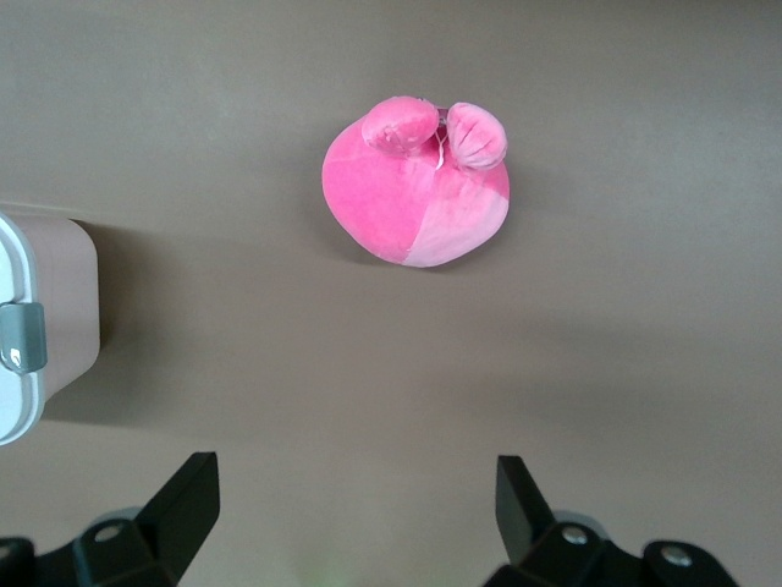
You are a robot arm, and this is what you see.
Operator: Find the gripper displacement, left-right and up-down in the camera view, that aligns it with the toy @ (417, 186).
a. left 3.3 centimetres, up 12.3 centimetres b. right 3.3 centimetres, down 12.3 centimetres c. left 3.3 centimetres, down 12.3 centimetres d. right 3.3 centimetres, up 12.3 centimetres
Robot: d. right 3.3 centimetres, up 12.3 centimetres
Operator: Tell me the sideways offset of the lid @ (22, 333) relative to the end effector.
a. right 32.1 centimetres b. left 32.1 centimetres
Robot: b. left 32.1 centimetres
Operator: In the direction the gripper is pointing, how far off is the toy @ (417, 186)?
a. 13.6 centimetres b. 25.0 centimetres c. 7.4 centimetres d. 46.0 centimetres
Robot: b. 25.0 centimetres
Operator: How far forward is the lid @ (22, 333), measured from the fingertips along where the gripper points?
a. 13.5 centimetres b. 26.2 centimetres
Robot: b. 26.2 centimetres
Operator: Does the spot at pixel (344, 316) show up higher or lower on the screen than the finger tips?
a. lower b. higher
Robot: b. higher
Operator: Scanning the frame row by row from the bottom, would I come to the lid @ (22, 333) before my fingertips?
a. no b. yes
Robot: a. no
